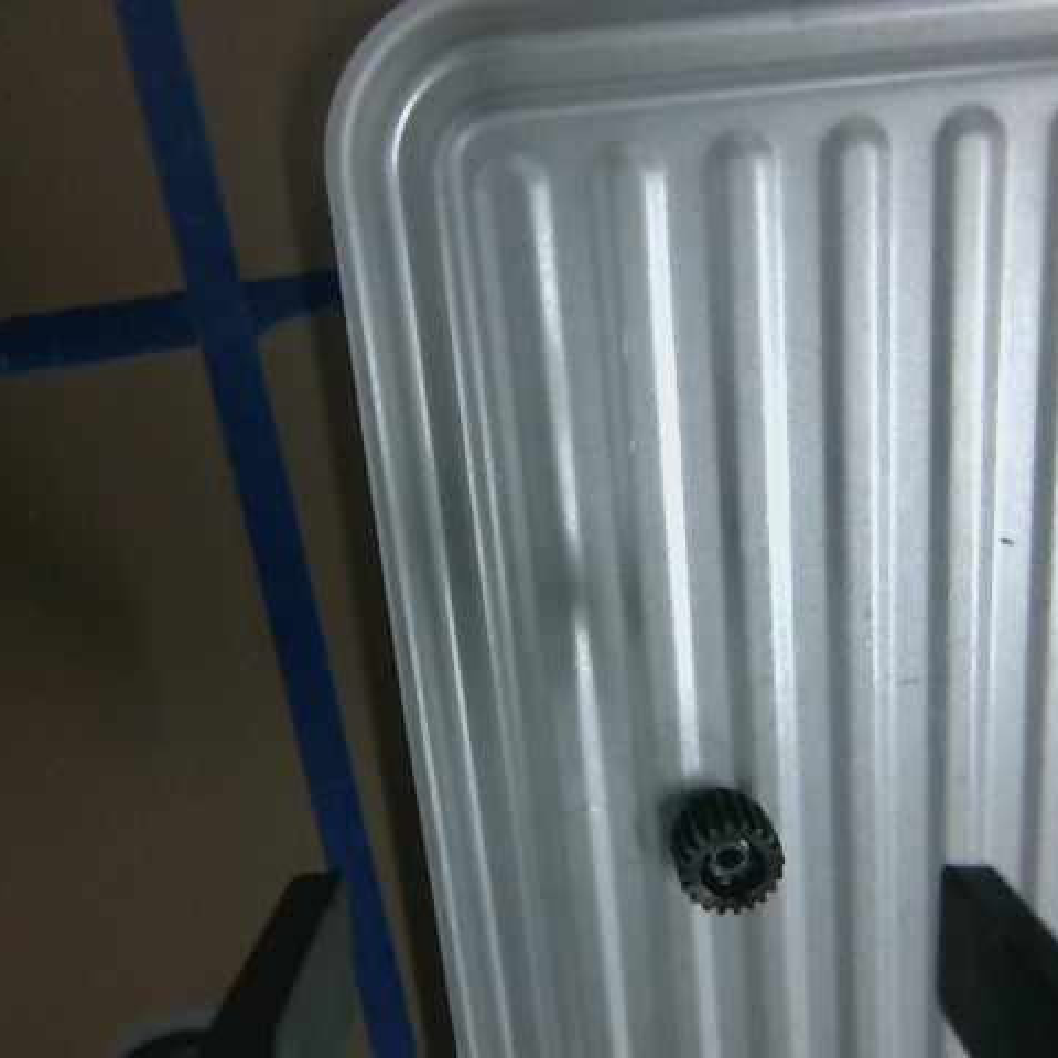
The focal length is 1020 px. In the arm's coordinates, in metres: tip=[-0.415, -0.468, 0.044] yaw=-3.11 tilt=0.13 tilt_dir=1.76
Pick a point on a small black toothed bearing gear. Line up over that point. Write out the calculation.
Small black toothed bearing gear: pixel (726, 849)
Spot straight below the gripper: (617, 766)
Gap right in the picture ≈ 0.021 m
Gap up in the picture ≈ -0.017 m
Picture right, in the arm's axes = (cos(yaw), sin(yaw)) = (cos(-3.11), sin(-3.11)) = (-1.000, -0.032)
Picture up, in the arm's axes = (-sin(yaw), cos(yaw)) = (0.032, -1.000)
Move = gap right × picture right + gap up × picture up = 0.021 × (-1.000, -0.032) + (-0.017) × (0.032, -1.000) = (-0.022, 0.016) m
Goal = tip + move = (-0.415, -0.468) + (-0.022, 0.016) = (-0.437, -0.452) m
Distance to move = √((-0.022)² + 0.016²) = 0.027 m
Lined up before the move (within 0.02 m)? 0.027 ≥ 0.02, so no
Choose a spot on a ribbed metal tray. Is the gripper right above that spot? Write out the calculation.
Ribbed metal tray: pixel (810, 358)
Spot straight below the gripper: (617, 766)
Gap right in the picture ≈ 0.036 m
Gap up in the picture ≈ 0.081 m
Picture right, in the arm's axes = (cos(yaw), sin(yaw)) = (cos(-3.11), sin(-3.11)) = (-1.000, -0.032)
Picture up, in the arm's axes = (-sin(yaw), cos(yaw)) = (0.032, -1.000)
Move = gap right × picture right + gap up × picture up = 0.036 × (-1.000, -0.032) + 0.081 × (0.032, -1.000) = (-0.033, -0.082) m
Goal = tip + move = (-0.415, -0.468) + (-0.033, -0.082) = (-0.448, -0.550) m
Distance to move = √((-0.033)² + (-0.082)²) = 0.088 m
Lined up (within 0.02 m)? 0.088 ≥ 0.02, so no
